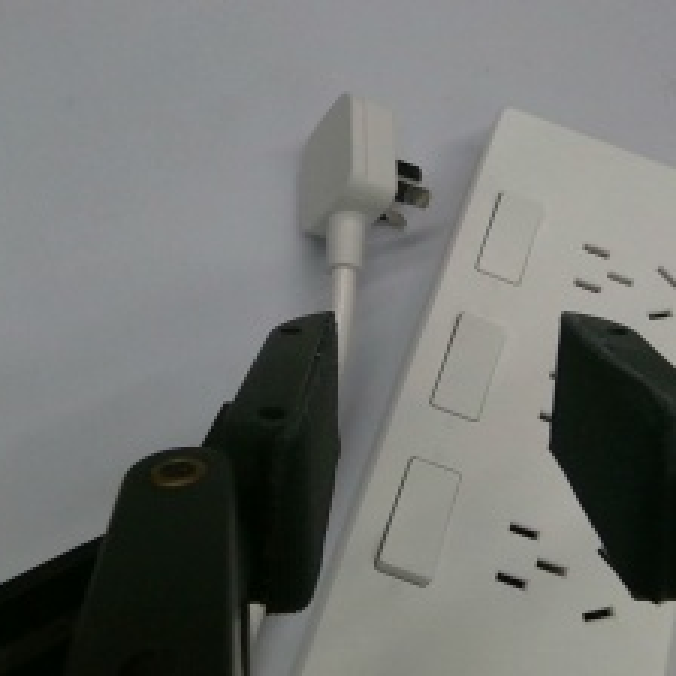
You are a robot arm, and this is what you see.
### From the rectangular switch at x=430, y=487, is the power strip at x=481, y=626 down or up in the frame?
down

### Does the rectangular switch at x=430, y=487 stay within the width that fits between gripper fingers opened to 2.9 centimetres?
yes

